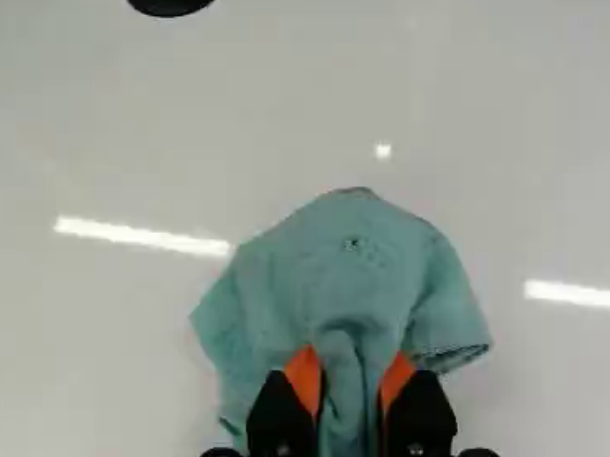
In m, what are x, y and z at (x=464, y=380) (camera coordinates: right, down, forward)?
(0.094, 0.089, 0.211)

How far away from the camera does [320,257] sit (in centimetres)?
15.0

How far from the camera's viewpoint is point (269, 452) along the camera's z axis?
0.339 ft

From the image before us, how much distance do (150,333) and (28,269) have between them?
3.86 inches

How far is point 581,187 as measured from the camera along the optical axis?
0.267m

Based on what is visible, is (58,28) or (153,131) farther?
(58,28)

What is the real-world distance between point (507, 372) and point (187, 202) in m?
0.238

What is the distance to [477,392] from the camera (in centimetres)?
20.7

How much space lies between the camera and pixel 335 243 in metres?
0.152

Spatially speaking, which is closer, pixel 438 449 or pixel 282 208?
pixel 438 449

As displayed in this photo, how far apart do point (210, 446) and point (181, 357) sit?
55mm

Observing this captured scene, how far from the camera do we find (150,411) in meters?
0.221

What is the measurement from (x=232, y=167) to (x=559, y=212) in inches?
9.22

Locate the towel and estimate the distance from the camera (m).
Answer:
[363,259], 0.145 m

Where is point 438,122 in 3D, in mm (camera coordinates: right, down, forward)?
(102, -80, 306)

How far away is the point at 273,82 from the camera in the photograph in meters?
0.338

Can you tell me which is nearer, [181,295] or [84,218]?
[181,295]

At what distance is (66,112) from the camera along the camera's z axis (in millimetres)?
341
